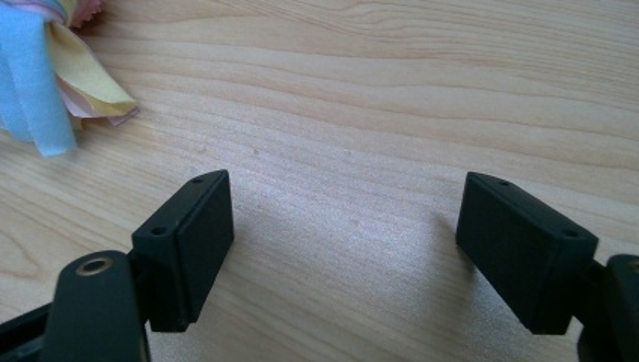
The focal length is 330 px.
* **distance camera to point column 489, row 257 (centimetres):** 7.8
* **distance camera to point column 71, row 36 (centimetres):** 11.2
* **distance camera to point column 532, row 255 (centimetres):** 6.4
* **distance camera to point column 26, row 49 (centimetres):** 9.8
